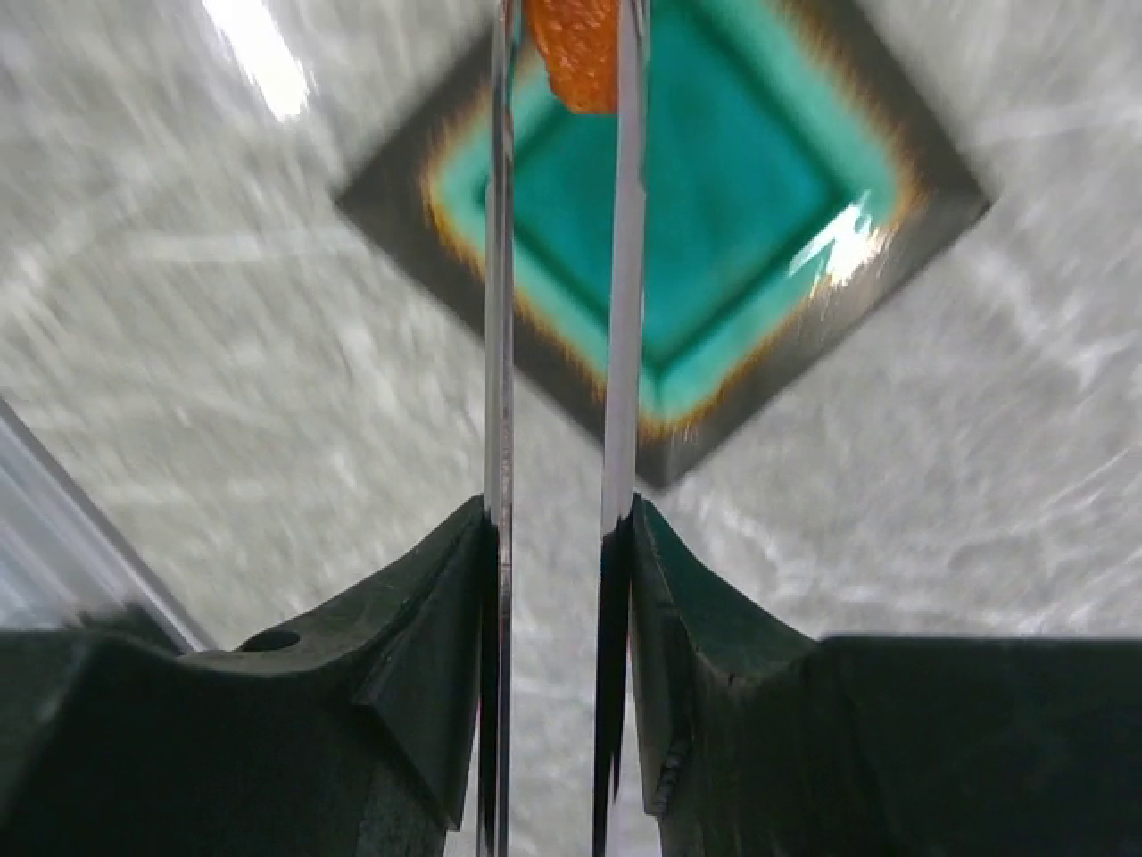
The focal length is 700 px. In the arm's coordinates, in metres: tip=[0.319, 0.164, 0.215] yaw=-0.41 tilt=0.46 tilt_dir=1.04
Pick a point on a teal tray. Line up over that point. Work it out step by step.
Teal tray: pixel (750, 179)
Where the gripper would land: (554, 299)
Error right in the picture ≈ 0.087 m
Error up in the picture ≈ 0.052 m
Picture right, in the arm's axes = (cos(yaw), sin(yaw)) = (cos(-0.41), sin(-0.41)) = (0.917, -0.399)
Picture up, in the arm's axes = (-sin(yaw), cos(yaw)) = (0.399, 0.917)
Move = error right * picture right + error up * picture up = 0.087 * (0.917, -0.399) + 0.052 * (0.399, 0.917) = (0.101, 0.013) m
Goal = tip + move = (0.319, 0.164) + (0.101, 0.013) = (0.420, 0.177) m
Length of the move = sqrt(0.101^2 + 0.013^2) = 0.102 m
Lined up to begin with (within 0.02 m)? 0.102 >= 0.02, so no
